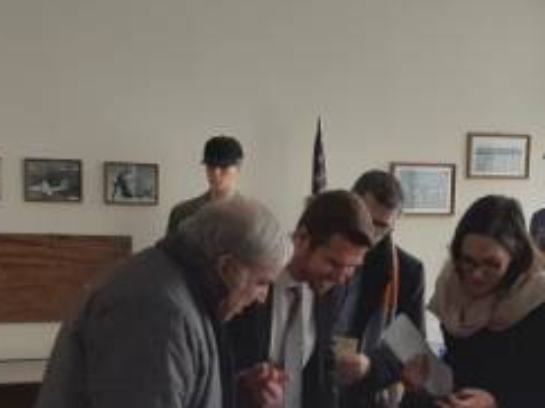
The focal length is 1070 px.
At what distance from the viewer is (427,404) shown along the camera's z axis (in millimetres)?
2973

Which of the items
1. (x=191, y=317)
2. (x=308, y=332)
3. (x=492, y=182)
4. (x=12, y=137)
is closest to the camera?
(x=191, y=317)

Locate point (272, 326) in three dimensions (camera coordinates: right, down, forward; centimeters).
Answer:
(0, 31, 269)

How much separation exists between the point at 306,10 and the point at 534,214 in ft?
5.00

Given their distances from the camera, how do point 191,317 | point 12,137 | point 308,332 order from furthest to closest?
1. point 12,137
2. point 308,332
3. point 191,317

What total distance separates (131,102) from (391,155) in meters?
1.33

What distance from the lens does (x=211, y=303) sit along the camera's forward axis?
6.58ft

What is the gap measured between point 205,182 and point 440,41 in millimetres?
1448

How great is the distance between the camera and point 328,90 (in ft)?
17.2

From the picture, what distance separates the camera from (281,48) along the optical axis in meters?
5.15

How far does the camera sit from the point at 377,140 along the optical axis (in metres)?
5.34

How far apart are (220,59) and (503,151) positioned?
159 cm

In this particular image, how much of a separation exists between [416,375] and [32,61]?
258 cm

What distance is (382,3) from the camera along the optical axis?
534cm

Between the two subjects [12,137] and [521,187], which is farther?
[521,187]

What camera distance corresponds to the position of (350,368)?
9.60 ft

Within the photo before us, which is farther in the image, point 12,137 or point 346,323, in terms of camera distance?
point 12,137

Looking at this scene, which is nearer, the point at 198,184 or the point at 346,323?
the point at 346,323

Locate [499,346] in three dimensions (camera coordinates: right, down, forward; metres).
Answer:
(0.61, 0.38, 2.82)

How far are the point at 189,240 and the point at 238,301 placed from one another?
158 millimetres

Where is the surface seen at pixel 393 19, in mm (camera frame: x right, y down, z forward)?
(604, -915, 5363)

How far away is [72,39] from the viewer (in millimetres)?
4807

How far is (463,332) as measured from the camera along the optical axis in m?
2.90
